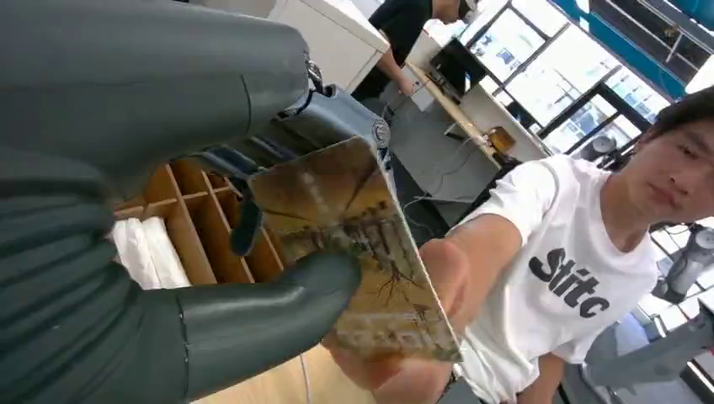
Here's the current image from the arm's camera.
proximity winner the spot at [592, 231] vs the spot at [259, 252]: The spot at [259, 252]
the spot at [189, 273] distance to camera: 29 centimeters
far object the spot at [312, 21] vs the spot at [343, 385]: The spot at [312, 21]
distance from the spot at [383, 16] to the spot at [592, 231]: 141 centimeters
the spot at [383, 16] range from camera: 164 centimeters
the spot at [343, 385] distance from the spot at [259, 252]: 18 centimeters
